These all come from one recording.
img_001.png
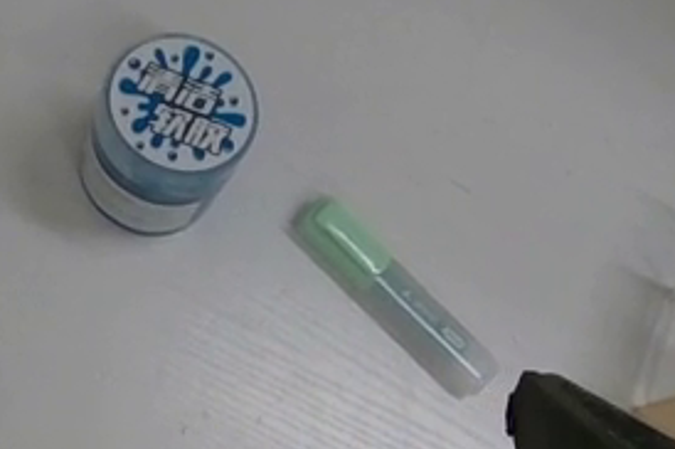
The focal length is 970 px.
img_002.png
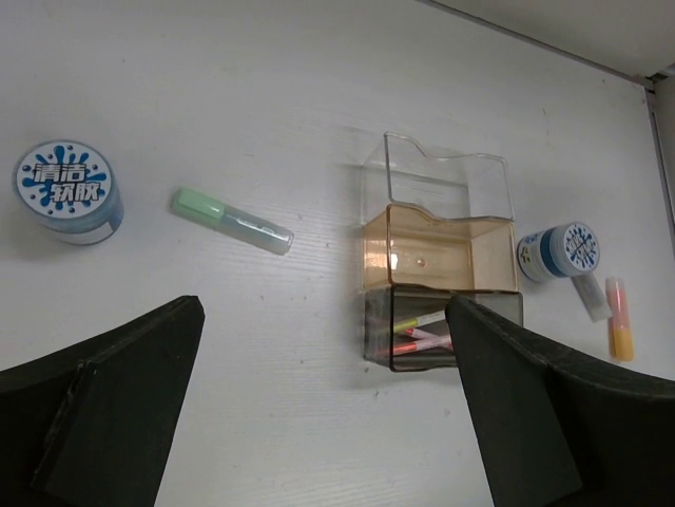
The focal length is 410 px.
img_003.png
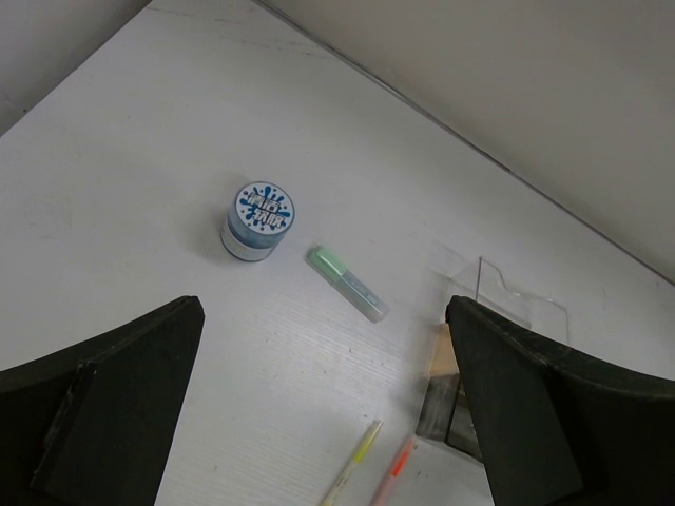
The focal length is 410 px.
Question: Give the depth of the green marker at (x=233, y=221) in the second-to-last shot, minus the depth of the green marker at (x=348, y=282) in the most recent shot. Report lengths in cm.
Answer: -10.2 centimeters

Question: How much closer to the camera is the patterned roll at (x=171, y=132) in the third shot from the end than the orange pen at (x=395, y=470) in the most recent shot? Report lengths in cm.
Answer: 6.6 centimeters

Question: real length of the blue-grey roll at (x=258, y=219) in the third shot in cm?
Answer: 8.9 centimeters

